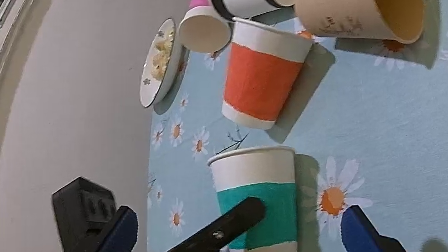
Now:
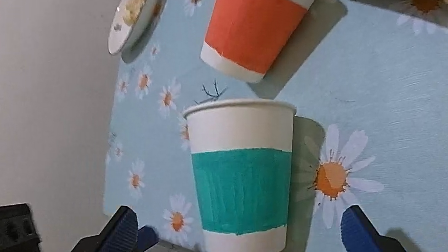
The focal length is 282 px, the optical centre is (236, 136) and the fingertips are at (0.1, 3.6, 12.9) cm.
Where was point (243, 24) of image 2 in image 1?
[251, 84]
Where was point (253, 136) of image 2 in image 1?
[261, 174]
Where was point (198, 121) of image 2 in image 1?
[218, 167]
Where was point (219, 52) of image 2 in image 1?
[235, 108]
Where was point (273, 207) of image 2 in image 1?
[284, 227]
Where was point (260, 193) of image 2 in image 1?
[272, 218]
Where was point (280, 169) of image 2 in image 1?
[286, 198]
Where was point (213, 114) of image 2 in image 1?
[229, 161]
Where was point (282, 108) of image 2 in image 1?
[283, 150]
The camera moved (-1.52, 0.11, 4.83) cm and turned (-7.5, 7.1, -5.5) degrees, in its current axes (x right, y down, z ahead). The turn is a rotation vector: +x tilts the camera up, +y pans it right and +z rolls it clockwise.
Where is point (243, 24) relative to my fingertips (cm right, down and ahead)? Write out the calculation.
Same point in image 1: (251, 84)
Lens distortion: too large to triangulate
Estimated depth ≈ 18.0 cm
Right of the camera ≈ 0.5 cm
Down from the camera ≈ -7.5 cm
Offset = (right, down, depth) − fingertips = (0.5, -7.5, 18.0) − (0.1, 3.6, 12.9) = (0.4, -11.1, 5.1) cm
If I closed now, would that point be between the fingertips? no
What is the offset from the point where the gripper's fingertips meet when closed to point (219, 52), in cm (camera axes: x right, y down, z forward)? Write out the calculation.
Same point in image 1: (235, 108)
Lens distortion: too large to triangulate
Estimated depth ≈ 19.5 cm
Right of the camera ≈ -1.2 cm
Down from the camera ≈ -6.0 cm
Offset = (right, down, depth) − fingertips = (-1.2, -6.0, 19.5) − (0.1, 3.6, 12.9) = (-1.3, -9.6, 6.6) cm
If I closed now, would that point be between the fingertips? no
